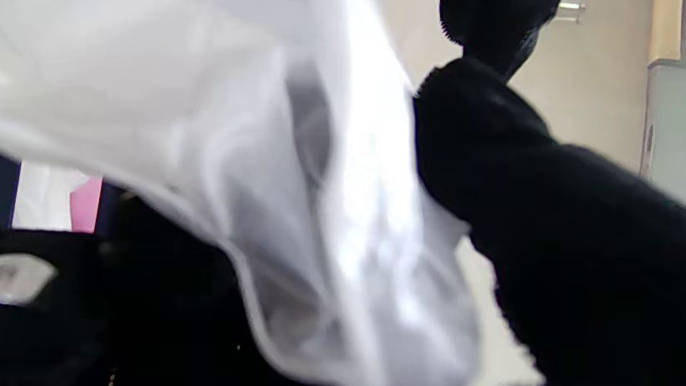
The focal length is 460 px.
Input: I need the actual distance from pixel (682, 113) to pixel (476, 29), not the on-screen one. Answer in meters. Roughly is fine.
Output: Best guess: 0.59 m.
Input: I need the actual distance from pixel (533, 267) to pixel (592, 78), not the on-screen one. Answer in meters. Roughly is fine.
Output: Best guess: 0.67 m.
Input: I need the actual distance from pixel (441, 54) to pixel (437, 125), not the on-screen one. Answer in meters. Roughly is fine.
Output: Best guess: 0.61 m.
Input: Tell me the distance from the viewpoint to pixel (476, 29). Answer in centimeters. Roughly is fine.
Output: Estimated at 18 cm.
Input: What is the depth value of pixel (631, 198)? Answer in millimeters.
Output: 63 mm from the camera.
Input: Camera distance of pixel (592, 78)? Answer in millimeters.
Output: Its depth is about 647 mm.
